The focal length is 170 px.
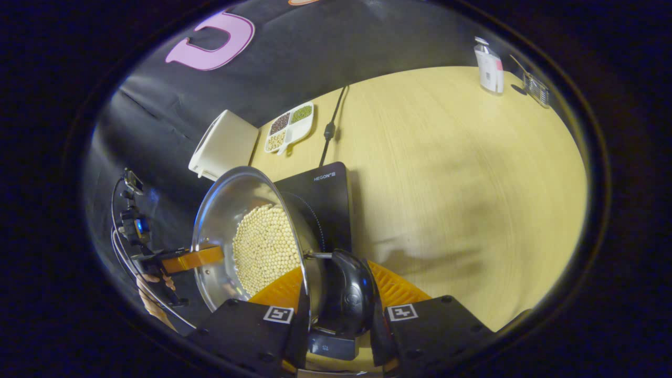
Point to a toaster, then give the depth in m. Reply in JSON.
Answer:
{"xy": [223, 149], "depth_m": 0.368}

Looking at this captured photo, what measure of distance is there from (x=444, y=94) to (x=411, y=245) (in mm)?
352

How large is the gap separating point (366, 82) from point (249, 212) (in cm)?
46.6

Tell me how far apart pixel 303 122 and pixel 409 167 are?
28.9 centimetres

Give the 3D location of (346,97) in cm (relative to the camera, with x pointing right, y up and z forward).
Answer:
(2.6, 28.4, 37.6)

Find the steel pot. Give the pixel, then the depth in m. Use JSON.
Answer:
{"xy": [221, 210], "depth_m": 0.239}

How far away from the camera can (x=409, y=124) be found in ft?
0.866

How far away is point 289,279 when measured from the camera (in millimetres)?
108

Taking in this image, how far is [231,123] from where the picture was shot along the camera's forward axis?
390mm

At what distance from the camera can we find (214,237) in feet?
0.784

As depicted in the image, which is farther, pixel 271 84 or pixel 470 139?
pixel 271 84

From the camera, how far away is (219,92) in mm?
339

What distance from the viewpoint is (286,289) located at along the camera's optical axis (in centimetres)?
9.4

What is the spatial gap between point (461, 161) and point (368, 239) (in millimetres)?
194

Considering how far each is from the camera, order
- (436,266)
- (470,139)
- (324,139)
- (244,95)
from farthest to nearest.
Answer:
(244,95) > (324,139) > (470,139) > (436,266)

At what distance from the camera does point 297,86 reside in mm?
388

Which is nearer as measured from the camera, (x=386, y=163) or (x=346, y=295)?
(x=346, y=295)

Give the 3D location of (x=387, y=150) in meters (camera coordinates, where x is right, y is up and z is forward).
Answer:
(0.086, 0.082, 0.266)

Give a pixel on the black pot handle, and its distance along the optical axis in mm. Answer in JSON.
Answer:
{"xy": [351, 294], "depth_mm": 87}

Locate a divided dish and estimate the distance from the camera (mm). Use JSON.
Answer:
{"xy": [289, 125], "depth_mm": 405}

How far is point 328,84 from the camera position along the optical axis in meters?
0.386

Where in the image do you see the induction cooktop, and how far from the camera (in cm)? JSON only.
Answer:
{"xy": [323, 202], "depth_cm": 22.1}
